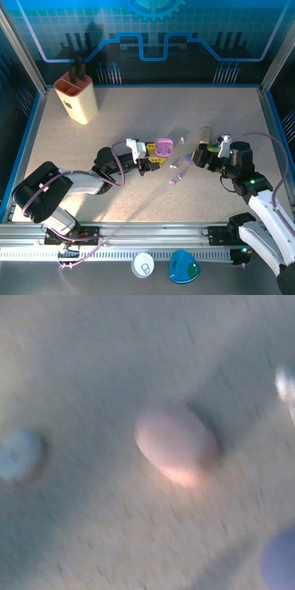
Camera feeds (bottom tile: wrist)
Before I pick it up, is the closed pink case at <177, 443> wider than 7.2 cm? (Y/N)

N

